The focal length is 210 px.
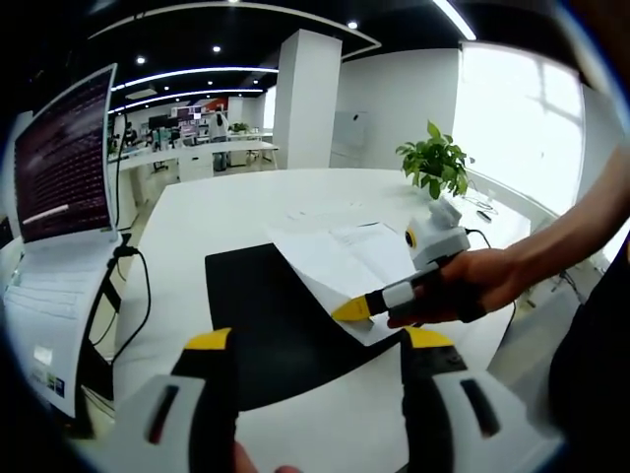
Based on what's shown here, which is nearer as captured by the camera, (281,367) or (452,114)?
(281,367)

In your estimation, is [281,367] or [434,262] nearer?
[434,262]

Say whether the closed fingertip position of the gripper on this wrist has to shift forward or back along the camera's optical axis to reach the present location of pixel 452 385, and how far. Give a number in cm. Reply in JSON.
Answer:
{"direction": "back", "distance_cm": 7.0}

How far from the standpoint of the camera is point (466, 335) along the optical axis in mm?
261

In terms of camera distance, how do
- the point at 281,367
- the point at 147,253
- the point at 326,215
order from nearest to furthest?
the point at 281,367 → the point at 147,253 → the point at 326,215

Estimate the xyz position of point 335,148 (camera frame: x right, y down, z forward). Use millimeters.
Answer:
(332, -1700, 3753)

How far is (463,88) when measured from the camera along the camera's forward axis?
5.189 feet

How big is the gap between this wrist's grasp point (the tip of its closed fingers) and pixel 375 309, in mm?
118

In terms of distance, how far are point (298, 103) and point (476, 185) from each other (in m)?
2.53

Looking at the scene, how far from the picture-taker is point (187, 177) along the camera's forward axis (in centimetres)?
188.8

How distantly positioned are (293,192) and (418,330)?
74.4 centimetres

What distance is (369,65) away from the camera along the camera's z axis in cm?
259.0

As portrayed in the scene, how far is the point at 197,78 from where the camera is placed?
3.99 metres

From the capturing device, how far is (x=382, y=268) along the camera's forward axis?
1.319ft

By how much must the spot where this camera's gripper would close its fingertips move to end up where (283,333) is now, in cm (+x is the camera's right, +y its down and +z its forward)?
(-5.1, 7.8, 15.2)

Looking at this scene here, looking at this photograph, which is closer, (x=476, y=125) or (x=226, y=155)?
(x=476, y=125)

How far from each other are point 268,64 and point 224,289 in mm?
5937

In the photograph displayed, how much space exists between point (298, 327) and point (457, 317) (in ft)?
0.70

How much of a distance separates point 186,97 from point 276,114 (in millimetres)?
4997

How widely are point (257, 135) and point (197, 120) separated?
1622mm

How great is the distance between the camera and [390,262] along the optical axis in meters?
0.42

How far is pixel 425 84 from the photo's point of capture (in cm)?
196.8

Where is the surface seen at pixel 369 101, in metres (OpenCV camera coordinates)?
(0.853, -2.234, 2.829)

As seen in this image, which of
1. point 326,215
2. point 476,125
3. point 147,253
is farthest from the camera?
point 476,125

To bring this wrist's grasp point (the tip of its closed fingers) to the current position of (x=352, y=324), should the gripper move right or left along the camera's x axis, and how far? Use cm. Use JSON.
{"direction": "right", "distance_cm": 4.0}

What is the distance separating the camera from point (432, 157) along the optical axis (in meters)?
0.83

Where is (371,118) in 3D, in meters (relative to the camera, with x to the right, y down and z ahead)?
(0.868, -1.905, 2.902)
